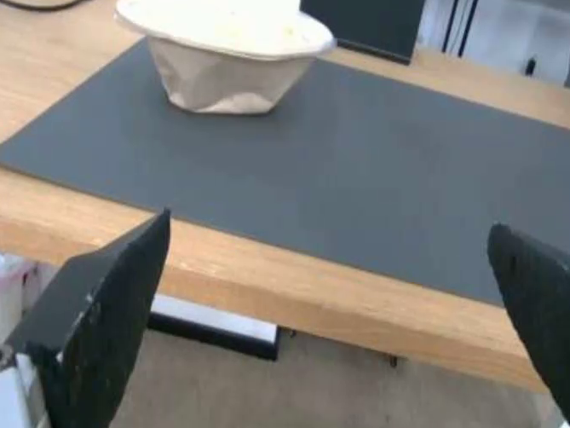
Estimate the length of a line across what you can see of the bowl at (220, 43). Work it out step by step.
Actual size ≈ 12.1 cm
Opposite edges: (205, 111), (231, 1)
Apparent size = √((231 - 205)² + (111 - 1)²) = 113 px
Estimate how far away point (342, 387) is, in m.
1.211
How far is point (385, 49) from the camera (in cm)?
67.5
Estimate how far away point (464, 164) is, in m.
0.448
